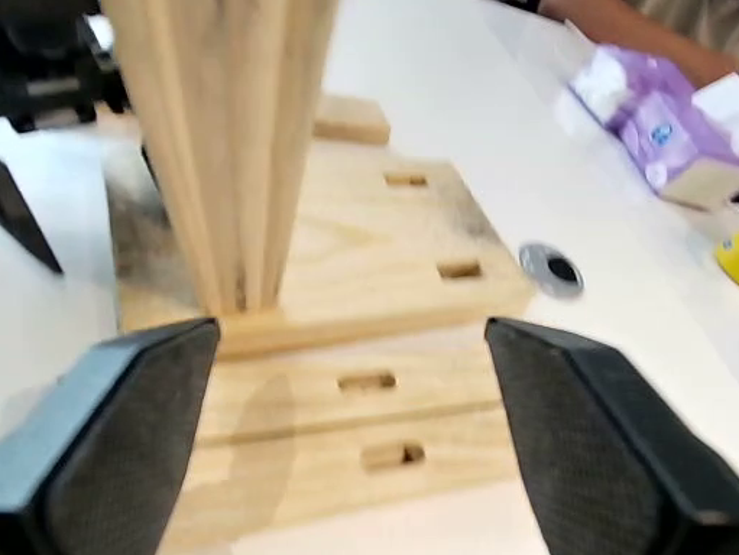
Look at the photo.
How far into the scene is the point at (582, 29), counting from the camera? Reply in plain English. It's about 31.0 in away.
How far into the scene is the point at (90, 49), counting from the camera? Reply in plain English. It's about 7.3 in away.
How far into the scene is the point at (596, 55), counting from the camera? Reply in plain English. It's about 22.8 in away.
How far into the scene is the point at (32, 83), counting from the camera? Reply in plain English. It's about 6.9 in away.
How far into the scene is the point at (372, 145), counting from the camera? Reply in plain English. It's about 13.8 in away.
